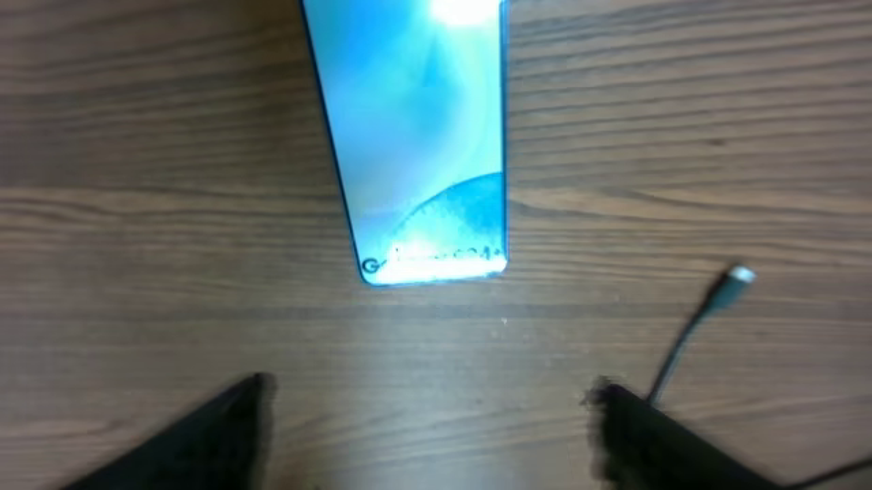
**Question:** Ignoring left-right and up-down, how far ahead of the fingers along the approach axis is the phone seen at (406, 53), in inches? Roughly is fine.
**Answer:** About 4in.

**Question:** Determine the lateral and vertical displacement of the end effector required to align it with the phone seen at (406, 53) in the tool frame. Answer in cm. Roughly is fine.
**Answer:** Move 1cm left and 6cm up.

